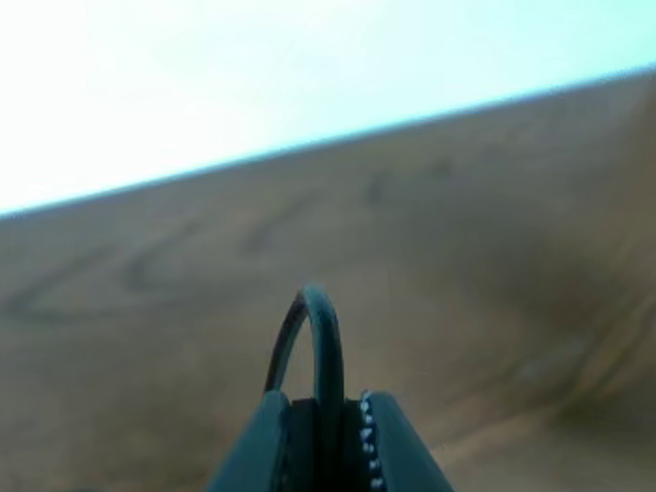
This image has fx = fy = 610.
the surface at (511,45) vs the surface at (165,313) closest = The surface at (165,313)
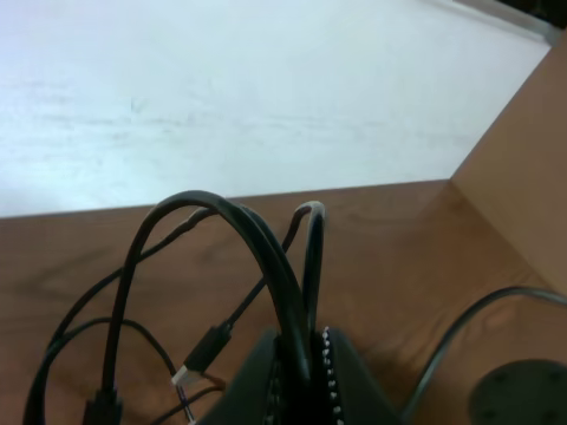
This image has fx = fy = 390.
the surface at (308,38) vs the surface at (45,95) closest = The surface at (45,95)
